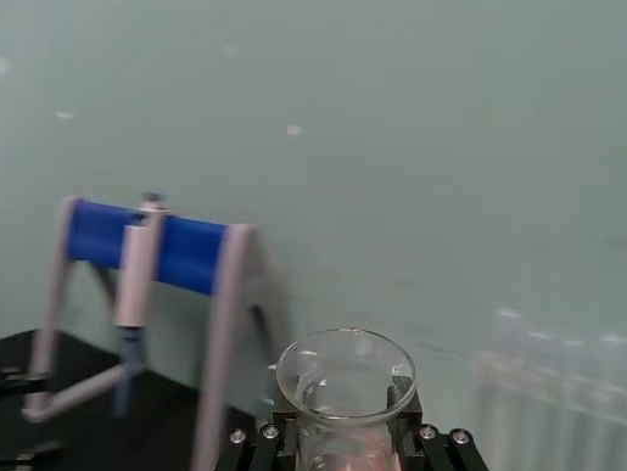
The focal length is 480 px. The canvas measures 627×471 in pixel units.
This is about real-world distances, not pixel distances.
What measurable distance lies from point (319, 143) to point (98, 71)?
36.9cm

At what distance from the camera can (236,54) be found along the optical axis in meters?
0.519

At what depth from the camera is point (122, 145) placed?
657 mm

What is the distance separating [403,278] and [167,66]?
1.241 ft

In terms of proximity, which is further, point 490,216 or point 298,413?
point 490,216

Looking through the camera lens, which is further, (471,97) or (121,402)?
(121,402)

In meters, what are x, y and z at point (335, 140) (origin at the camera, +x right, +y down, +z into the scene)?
(0.022, -0.093, 0.471)

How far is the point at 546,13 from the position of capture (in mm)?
350

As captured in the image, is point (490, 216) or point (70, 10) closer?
point (490, 216)

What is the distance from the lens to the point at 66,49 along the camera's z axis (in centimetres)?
68.5

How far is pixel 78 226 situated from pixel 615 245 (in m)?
0.556

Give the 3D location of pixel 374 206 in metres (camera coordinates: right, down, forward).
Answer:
(0.059, -0.028, 0.461)

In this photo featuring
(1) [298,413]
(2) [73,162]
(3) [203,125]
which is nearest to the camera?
(1) [298,413]

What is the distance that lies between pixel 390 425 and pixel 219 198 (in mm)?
466

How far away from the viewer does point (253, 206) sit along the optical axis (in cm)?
54.9

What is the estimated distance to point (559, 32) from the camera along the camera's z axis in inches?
13.69

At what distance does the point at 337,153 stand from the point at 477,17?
17.0cm

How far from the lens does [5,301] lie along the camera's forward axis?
0.953 meters

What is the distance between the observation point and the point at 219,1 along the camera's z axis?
51.8cm

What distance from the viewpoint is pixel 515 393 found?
1.352ft

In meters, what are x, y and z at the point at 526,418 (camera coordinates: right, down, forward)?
(0.187, 0.161, 0.412)

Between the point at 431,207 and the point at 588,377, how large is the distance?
0.619 ft

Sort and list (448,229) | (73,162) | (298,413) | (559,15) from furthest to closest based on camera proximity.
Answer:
(73,162)
(448,229)
(559,15)
(298,413)
